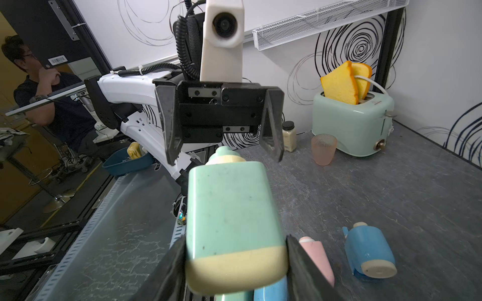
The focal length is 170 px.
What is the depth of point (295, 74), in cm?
67.4
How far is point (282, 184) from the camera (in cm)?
54.6
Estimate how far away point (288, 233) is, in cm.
42.6
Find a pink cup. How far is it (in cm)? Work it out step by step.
Position in the image: (323, 148)
Opposite edges: (324, 134), (324, 165)
Size in the image = 165 - 134 = 31 px
Physical size ≈ 9.7 cm
Distance = focal length · physical size / size in the image = 170 · 9.7 / 31 = 53.2 cm
